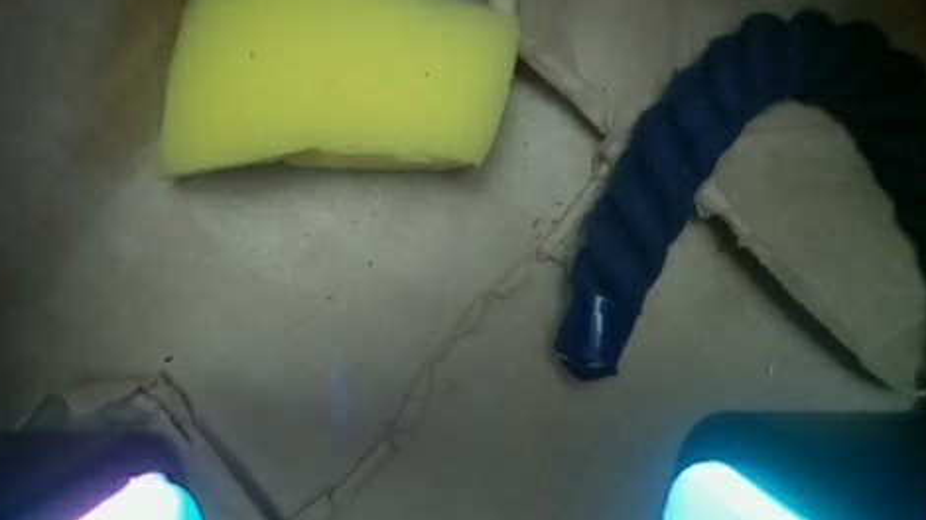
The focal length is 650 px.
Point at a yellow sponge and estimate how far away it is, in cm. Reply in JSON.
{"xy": [316, 60], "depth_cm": 10.4}
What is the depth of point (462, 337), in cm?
13.2
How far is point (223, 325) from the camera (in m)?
0.128
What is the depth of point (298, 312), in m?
0.130
